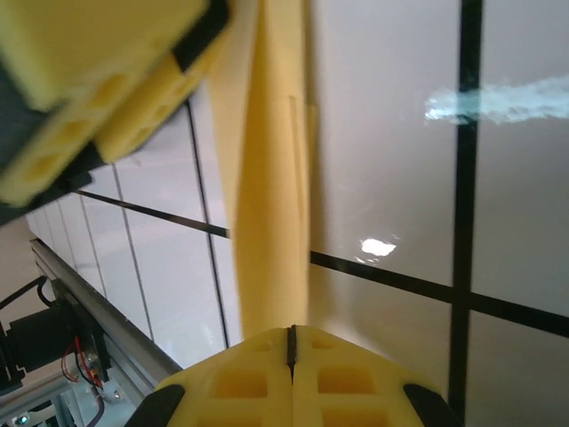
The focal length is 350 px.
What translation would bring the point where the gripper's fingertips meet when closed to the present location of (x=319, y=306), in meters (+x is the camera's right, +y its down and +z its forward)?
(0.009, -0.007, 0.015)

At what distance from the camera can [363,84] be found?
0.078 m

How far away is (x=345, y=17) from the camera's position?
0.077 meters

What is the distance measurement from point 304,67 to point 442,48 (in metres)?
0.034

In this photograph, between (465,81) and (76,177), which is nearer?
(465,81)

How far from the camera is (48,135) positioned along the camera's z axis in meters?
0.064

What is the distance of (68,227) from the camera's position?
0.362 metres

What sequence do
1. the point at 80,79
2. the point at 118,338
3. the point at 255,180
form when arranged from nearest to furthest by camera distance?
the point at 80,79
the point at 255,180
the point at 118,338

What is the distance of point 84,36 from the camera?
0.056 metres

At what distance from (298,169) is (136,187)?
12.9 centimetres

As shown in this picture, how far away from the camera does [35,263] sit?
65.4 centimetres

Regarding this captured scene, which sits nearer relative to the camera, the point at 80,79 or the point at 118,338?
the point at 80,79

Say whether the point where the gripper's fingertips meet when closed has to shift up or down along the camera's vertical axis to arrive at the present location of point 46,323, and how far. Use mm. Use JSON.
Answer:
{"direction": "down", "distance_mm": 89}

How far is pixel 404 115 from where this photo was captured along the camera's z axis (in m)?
0.073

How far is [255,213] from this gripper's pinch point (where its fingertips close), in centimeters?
4.1

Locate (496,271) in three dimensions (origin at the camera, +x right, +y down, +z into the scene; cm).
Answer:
(4.1, 1.1, 6.8)

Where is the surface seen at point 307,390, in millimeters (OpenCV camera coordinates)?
(4, 30, 61)

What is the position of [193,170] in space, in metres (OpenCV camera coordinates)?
(-0.037, -0.019, 0.143)

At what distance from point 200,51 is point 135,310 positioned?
214mm

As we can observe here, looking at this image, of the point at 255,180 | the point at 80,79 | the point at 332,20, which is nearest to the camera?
the point at 80,79

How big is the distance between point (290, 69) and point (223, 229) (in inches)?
2.67

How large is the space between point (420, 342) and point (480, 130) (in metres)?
0.051

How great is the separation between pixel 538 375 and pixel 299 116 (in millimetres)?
76

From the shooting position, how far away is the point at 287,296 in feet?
0.361

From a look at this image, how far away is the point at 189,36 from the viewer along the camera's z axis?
0.315ft

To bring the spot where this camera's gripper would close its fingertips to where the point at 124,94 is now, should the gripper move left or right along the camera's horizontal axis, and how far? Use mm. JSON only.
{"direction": "left", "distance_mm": 38}

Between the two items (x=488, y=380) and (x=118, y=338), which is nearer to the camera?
(x=488, y=380)
